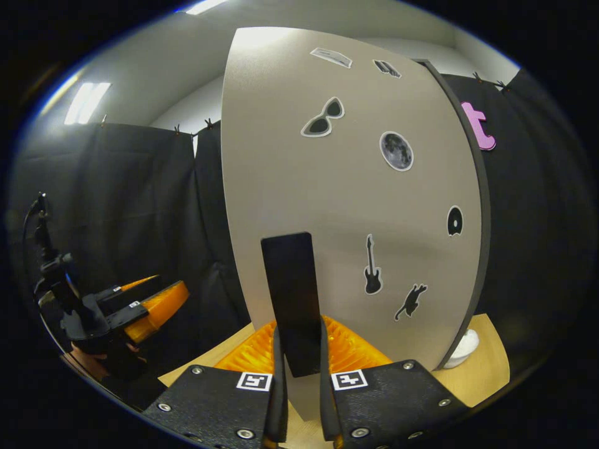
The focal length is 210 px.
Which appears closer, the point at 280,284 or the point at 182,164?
the point at 280,284

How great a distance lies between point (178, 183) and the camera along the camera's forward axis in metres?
0.945

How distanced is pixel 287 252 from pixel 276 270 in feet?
0.050

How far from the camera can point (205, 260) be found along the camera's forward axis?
96.1 centimetres

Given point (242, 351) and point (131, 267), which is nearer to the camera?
point (242, 351)

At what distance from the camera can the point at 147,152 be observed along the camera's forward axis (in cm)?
81.3

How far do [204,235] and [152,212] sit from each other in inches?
13.19

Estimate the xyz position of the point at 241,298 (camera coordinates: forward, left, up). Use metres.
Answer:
(0.977, 0.314, -0.448)

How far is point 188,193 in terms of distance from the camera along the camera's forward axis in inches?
37.13

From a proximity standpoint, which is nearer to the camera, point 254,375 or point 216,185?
point 254,375

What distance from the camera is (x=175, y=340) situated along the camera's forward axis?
32.85 inches

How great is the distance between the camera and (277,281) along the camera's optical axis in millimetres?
125

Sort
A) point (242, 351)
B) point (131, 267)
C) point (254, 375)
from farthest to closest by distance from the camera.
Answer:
point (131, 267) > point (242, 351) > point (254, 375)

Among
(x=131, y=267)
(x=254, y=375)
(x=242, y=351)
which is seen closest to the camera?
(x=254, y=375)

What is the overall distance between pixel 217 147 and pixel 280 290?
1.045 metres

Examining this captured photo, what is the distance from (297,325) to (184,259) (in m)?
1.062

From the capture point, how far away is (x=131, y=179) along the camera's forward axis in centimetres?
74.7

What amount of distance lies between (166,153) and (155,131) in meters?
0.190

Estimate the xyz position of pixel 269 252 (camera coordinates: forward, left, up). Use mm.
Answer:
(127, 19, -20)

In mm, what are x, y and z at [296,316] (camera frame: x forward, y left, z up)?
(127, 2, -73)

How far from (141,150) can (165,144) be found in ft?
0.559

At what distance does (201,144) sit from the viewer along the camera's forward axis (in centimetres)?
94.6

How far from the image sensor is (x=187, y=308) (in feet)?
3.253
